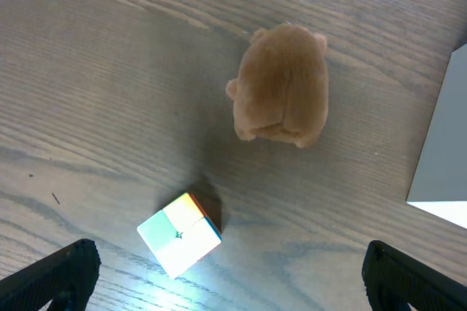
| TCP line-up move for the plush (centimeters) | right 4, up 2 |
| fingertip-to-small multicoloured cube distance (centimeters) | 14 |
| the plush z distance from camera (centimeters) | 22 |
